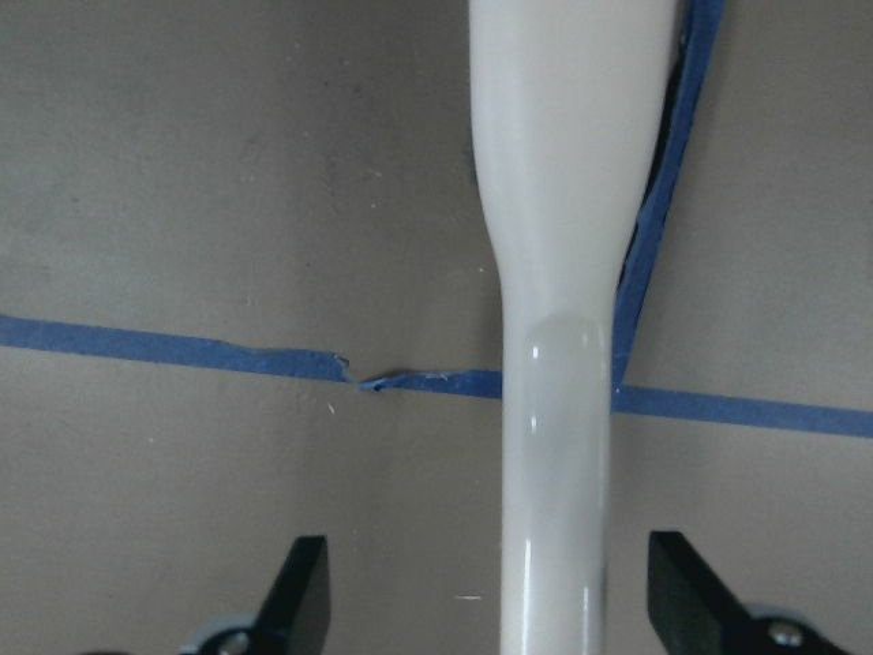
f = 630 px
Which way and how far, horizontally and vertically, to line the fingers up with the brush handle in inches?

0.5 inches to the right and 4.3 inches up

